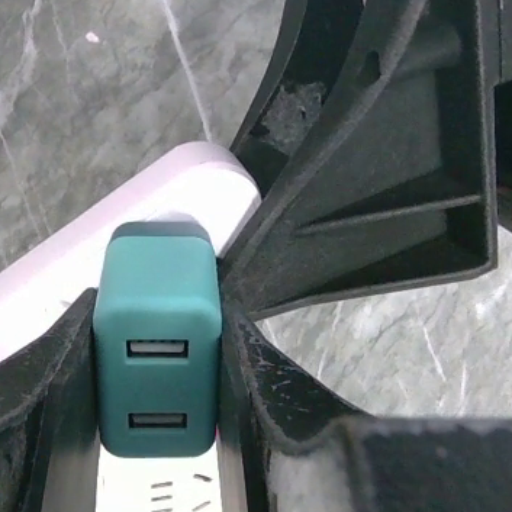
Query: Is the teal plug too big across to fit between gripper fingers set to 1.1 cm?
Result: Yes
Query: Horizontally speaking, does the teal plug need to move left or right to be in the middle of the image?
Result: Right
